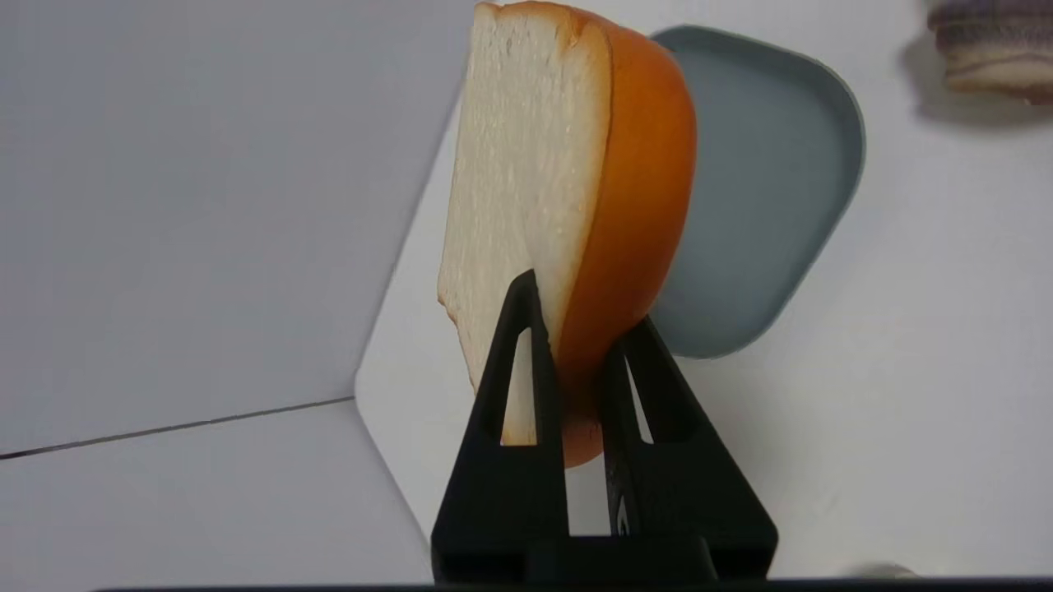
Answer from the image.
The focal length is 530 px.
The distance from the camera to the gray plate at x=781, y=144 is 9 inches.
